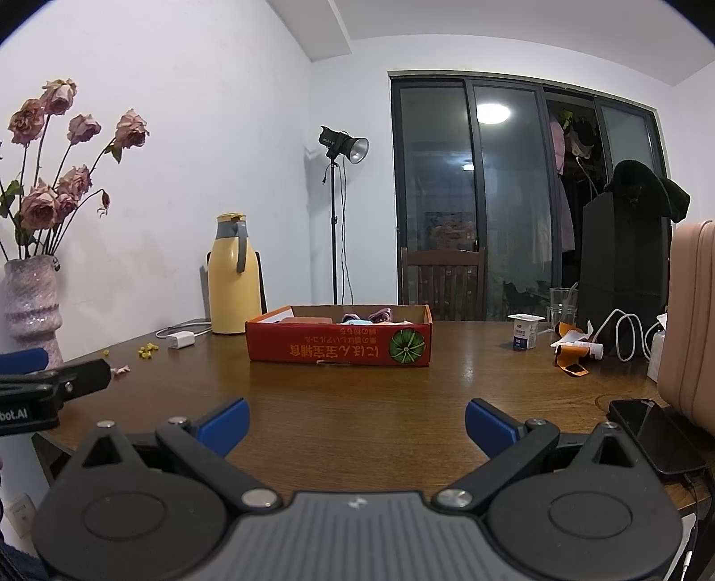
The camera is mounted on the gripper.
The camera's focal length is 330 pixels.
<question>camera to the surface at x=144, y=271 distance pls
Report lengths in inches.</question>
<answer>approximately 33.4 in</answer>
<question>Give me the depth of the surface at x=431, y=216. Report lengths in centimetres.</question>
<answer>approximately 226.0 cm</answer>
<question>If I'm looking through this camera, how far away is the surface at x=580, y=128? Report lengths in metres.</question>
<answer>approximately 2.197 m</answer>
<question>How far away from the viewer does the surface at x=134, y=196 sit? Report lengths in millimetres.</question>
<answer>approximately 764 mm</answer>
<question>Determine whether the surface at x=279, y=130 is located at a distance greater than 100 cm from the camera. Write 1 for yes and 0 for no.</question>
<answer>1</answer>
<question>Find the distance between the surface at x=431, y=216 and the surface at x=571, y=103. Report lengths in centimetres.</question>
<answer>approximately 161.4 cm</answer>
